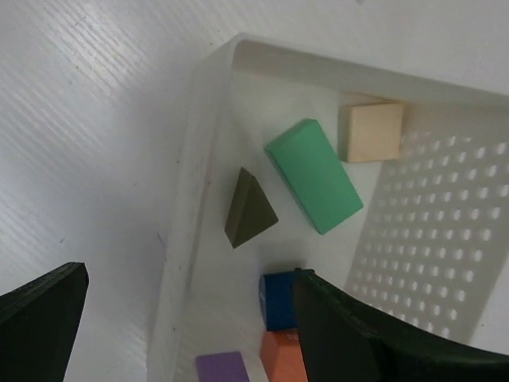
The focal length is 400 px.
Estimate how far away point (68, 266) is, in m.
0.14
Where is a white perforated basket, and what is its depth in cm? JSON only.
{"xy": [422, 255], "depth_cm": 19.9}
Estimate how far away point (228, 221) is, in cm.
23.0
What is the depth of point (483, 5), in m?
0.21
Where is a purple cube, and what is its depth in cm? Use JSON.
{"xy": [223, 378], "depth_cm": 24.6}
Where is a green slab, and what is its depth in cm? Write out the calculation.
Location: (304, 157)
Edge pixels: (288, 130), (344, 220)
Apparent size = √((344 - 288)² + (220 - 130)²) = 106 px
True size ≈ 6.1 cm
Depth = focal length · true size / apparent size = 400 · 6.1 / 106 = 23.0 cm
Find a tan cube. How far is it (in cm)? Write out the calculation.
Location: (371, 126)
Edge pixels: (371, 105), (371, 161)
Apparent size = 161 - 105 = 56 px
True size ≈ 3.0 cm
Depth = focal length · true size / apparent size = 400 · 3.0 / 56 = 21.4 cm
